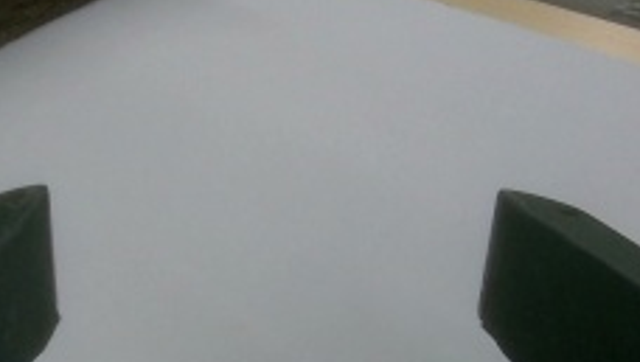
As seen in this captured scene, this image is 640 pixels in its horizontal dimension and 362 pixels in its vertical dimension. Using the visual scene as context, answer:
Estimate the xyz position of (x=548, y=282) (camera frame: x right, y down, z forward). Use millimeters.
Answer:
(32, 14, 93)

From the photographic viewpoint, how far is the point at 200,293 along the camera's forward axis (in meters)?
0.236

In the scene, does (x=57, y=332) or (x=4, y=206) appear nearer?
(x=4, y=206)

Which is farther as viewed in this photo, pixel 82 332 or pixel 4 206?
pixel 82 332

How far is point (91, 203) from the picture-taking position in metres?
0.265

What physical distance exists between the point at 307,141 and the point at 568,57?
187 mm

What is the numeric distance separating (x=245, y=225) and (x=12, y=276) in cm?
18.9

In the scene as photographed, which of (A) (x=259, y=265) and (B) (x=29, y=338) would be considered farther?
(A) (x=259, y=265)

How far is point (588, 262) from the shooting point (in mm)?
86

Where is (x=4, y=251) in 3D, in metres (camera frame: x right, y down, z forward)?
(-0.041, 0.009, 0.074)

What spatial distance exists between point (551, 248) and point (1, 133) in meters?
0.286

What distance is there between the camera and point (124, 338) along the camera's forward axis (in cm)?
21.6

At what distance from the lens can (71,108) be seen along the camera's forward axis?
318 mm

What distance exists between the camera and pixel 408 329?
0.234 metres

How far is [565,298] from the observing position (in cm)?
9.0

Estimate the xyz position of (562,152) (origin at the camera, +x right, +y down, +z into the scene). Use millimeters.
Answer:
(117, -14, 326)

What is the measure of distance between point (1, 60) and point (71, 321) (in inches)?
8.23

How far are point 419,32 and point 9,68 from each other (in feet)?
0.856

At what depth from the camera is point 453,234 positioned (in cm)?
27.5

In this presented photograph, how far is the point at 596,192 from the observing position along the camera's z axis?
0.306m

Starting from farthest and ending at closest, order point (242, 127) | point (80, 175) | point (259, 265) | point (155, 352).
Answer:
1. point (242, 127)
2. point (80, 175)
3. point (259, 265)
4. point (155, 352)

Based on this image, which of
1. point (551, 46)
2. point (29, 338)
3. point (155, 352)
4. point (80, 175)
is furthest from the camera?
point (551, 46)

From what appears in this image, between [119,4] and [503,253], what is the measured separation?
1.251ft
